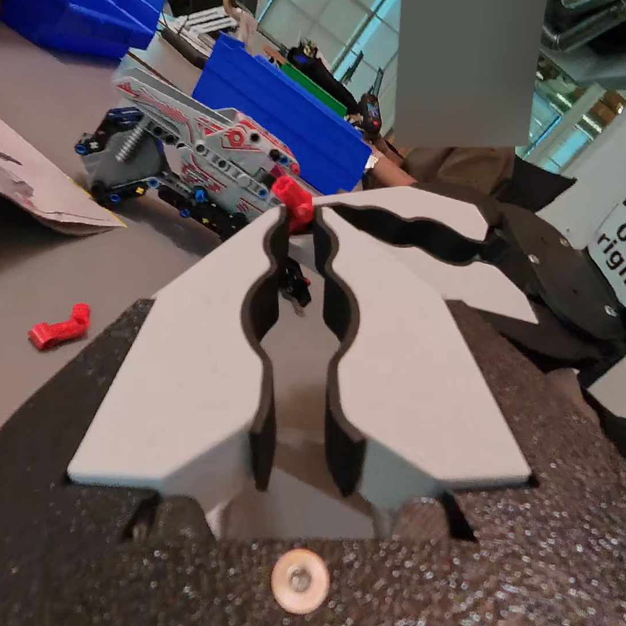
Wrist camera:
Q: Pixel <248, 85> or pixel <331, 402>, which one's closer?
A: pixel <331, 402>
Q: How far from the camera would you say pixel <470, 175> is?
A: 1270 mm
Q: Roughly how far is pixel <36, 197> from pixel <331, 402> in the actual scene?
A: 216 mm
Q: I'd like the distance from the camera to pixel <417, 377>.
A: 81 mm
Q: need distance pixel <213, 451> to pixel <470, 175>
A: 1346 mm
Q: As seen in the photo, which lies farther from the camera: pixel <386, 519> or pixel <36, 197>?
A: pixel <36, 197>
